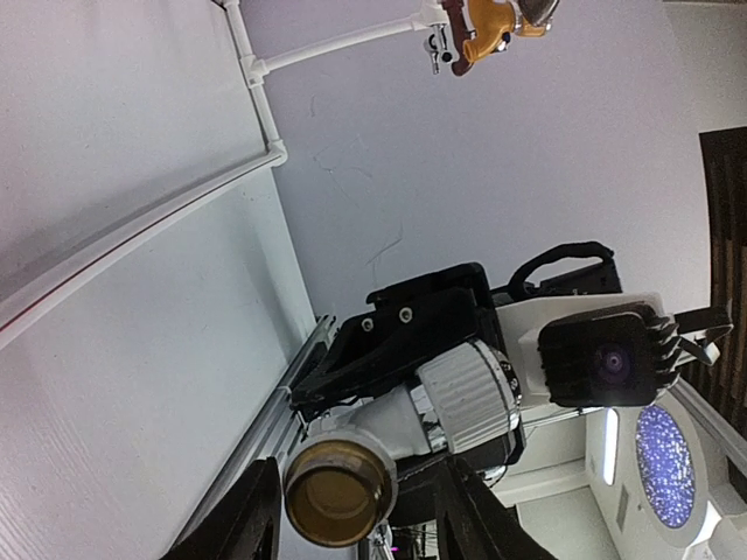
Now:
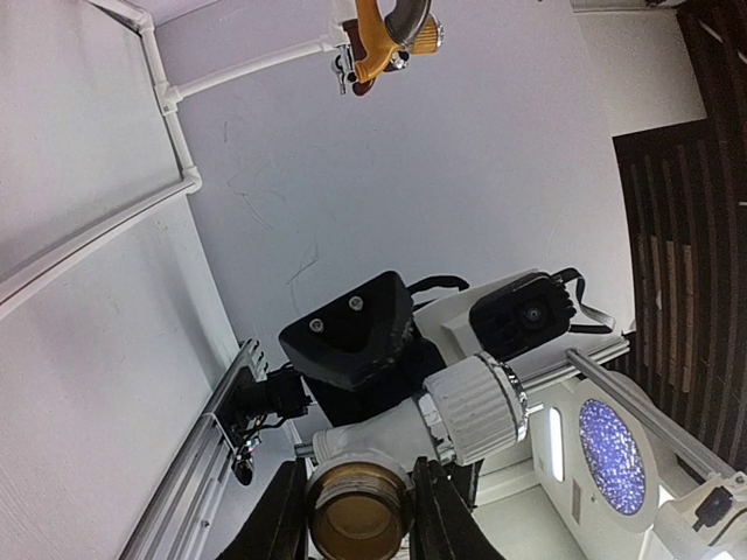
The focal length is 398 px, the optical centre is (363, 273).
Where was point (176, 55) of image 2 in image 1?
[261, 29]
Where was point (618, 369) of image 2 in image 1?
[682, 376]
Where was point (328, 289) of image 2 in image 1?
[410, 270]
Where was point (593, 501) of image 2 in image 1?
[639, 509]
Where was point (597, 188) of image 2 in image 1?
[681, 186]
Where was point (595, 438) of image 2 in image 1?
[651, 444]
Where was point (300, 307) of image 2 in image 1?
[380, 286]
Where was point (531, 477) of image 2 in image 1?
[581, 478]
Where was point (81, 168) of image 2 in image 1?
[168, 136]
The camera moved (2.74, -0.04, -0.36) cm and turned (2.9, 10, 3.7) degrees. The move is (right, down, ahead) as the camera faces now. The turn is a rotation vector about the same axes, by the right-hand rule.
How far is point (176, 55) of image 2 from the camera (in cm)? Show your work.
In image 1: (261, 29)
Lens distortion: too large to triangulate
Depth by eye ≈ 72.5 cm
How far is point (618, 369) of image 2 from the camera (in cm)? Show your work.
In image 1: (682, 376)
Lens distortion: too large to triangulate
Depth by eye ≈ 278.3 cm
